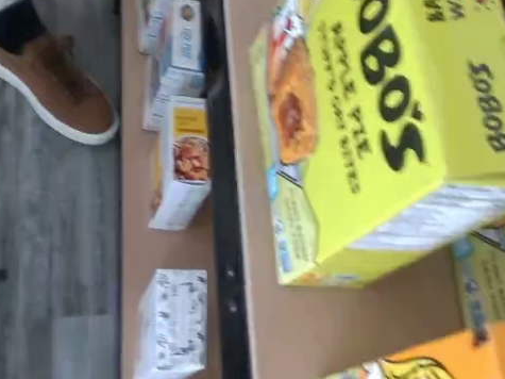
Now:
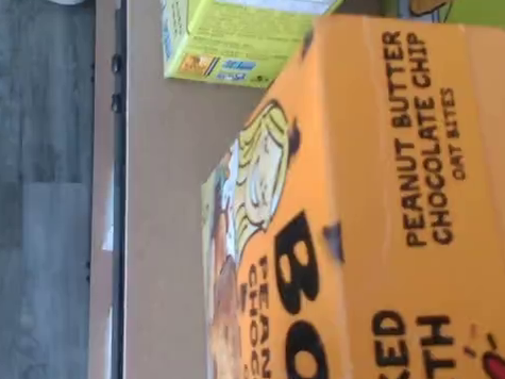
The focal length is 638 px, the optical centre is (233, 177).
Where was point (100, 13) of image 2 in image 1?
[127, 153]
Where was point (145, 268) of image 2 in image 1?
out of view
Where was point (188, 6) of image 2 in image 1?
[318, 245]
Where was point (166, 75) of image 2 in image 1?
[281, 283]
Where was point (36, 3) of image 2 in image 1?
[64, 144]
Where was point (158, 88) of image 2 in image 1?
[275, 295]
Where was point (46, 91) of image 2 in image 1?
[73, 226]
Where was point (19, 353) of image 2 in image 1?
out of view
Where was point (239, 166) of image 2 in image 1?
out of view
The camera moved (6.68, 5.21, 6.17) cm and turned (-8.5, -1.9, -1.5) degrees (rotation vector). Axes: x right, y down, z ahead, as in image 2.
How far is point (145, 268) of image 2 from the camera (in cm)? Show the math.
Same point in image 1: out of view, so can't triangulate
Depth by eye ~ 26.5 cm
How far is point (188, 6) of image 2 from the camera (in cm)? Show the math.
Same point in image 1: (318, 245)
Lens distortion: small
Corrected for the turn = (318, 245) rotated by (8.5, 1.9, 1.5) degrees = (339, 153)
Shift in x = 339 - 188 = 151 px
Pixels from centre = 339 - 233 = 106 px
Depth = (focal length * move right - pixels from centre * move ahead) / shift = (638 * 6.68 - 106 * 6.17) / 151 = (4261.84 - 654.02) / 151 = 3607.82 / 151 = 23.9 cm
